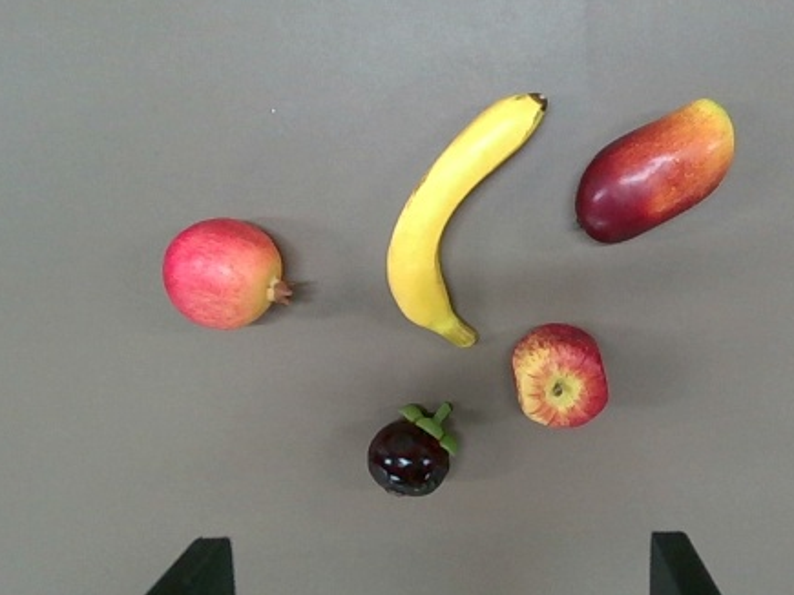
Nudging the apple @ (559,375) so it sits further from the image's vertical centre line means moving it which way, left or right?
right

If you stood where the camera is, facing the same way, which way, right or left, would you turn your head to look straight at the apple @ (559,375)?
right

